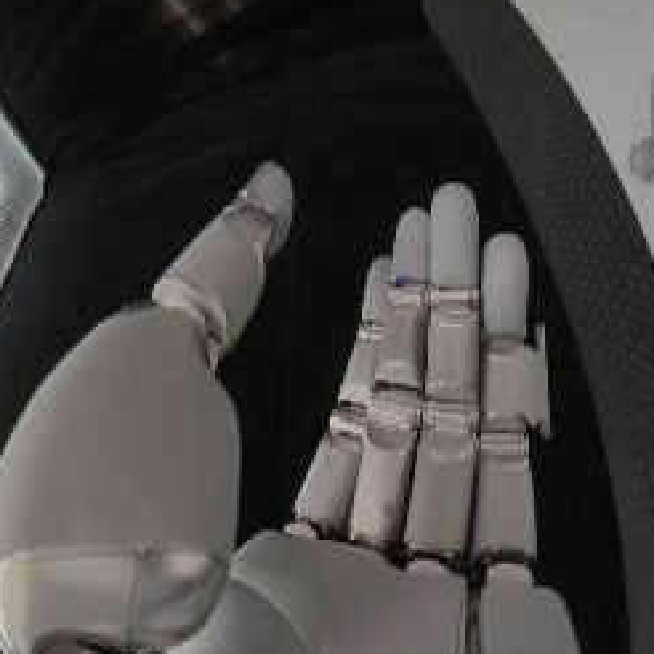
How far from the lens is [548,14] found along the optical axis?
0.226 meters

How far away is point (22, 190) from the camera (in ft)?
4.219

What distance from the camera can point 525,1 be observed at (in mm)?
252

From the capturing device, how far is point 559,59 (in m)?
0.234
